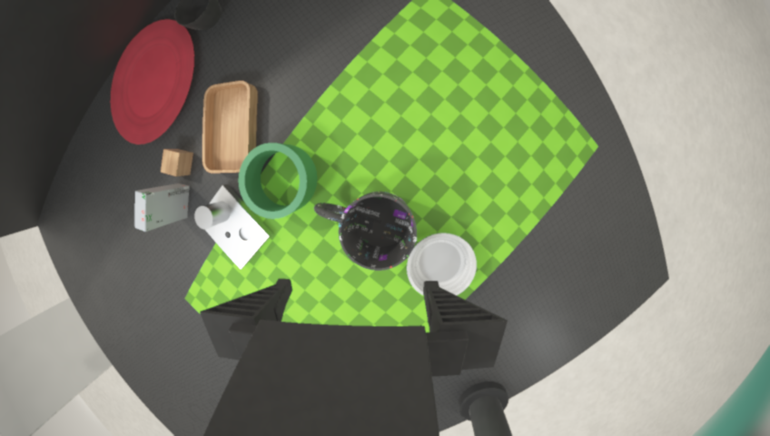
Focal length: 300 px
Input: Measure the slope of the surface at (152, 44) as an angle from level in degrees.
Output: 18°
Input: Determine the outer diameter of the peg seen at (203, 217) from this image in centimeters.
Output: 3.1 centimeters
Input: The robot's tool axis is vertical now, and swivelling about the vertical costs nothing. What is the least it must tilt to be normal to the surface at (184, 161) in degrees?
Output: 90°
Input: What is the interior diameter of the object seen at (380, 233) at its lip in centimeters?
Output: 8.1 centimeters
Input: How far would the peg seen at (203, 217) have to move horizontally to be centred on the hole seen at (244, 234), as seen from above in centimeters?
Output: 4.9 centimeters
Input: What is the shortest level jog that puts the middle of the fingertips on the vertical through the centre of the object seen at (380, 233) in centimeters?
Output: 1.0 centimeters
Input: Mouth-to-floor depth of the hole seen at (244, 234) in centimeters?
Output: 0.8 centimeters
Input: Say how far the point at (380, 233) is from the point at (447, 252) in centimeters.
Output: 9.3 centimeters
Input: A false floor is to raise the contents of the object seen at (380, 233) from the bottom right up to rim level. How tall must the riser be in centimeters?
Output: 6.8 centimeters
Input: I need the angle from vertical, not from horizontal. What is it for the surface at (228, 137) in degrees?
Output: 90°
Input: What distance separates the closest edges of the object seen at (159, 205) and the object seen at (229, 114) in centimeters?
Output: 5.7 centimeters
